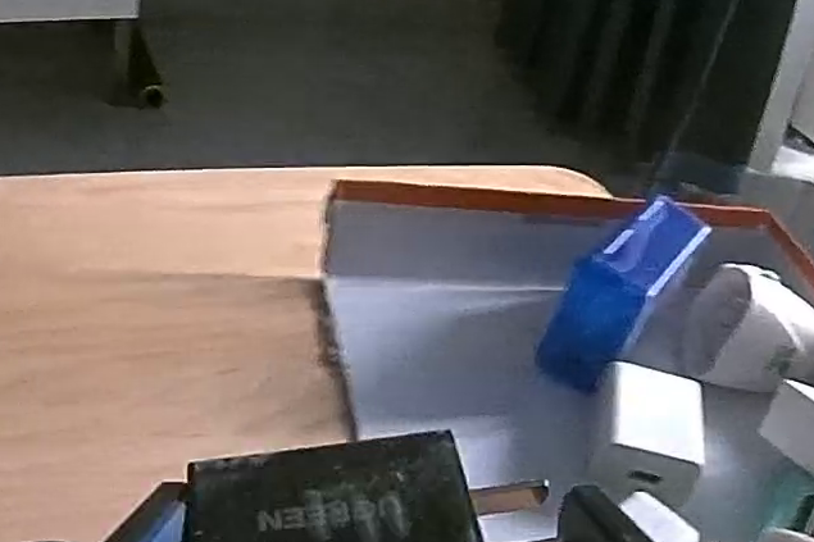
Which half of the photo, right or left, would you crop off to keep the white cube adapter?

left

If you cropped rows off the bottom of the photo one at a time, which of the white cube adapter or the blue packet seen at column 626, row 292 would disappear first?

the white cube adapter

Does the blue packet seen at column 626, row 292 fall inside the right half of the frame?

yes

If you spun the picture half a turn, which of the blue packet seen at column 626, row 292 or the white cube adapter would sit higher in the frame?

the white cube adapter

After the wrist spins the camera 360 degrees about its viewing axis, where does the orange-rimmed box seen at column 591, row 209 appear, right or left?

right

